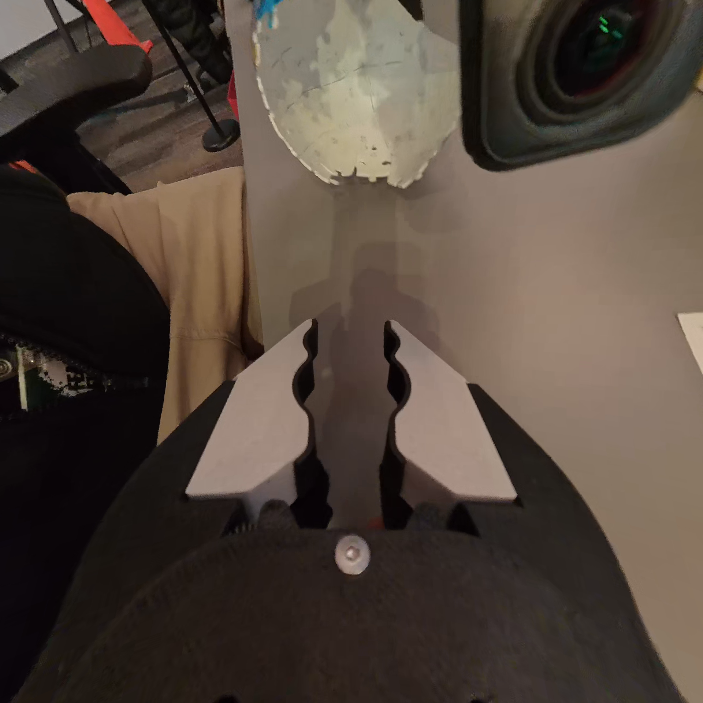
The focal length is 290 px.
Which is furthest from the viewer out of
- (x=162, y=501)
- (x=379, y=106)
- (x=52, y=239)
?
(x=379, y=106)

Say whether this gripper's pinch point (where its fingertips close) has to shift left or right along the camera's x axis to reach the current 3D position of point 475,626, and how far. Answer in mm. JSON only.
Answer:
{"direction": "right", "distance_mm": 17}

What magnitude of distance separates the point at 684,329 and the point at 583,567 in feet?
0.558

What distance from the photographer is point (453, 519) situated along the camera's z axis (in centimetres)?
6.5

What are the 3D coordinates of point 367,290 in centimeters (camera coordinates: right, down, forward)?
(1.1, -4.3, 20.8)

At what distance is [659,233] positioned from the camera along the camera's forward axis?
17.3cm

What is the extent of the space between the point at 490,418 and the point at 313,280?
173mm

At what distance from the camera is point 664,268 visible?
0.164 m

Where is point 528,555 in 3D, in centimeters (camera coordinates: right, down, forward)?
(3.2, 3.7, 5.3)

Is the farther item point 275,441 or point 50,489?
point 50,489

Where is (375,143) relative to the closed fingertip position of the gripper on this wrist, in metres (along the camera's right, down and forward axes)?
(0.018, -0.147, 0.077)

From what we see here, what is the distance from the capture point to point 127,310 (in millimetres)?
217

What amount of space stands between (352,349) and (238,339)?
120 mm

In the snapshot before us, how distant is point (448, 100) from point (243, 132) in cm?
24.7

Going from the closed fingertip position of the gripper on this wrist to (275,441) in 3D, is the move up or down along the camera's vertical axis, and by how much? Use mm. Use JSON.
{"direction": "down", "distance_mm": 37}

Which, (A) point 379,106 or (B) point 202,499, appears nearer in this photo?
(B) point 202,499

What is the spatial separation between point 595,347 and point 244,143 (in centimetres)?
37.2

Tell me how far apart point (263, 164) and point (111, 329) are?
213mm

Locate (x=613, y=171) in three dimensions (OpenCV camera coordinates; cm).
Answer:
(17.4, -12.0, 19.7)

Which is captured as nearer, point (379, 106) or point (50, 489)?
point (50, 489)

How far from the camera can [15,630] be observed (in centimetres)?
14.4

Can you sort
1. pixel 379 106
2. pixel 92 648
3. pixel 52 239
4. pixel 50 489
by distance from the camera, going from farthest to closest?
1. pixel 379 106
2. pixel 52 239
3. pixel 50 489
4. pixel 92 648

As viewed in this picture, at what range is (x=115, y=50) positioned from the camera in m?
0.305

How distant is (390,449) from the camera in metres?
0.078

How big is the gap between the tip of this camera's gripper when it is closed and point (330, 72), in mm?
192

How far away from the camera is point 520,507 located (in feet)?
0.199

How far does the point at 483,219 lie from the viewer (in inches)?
8.17
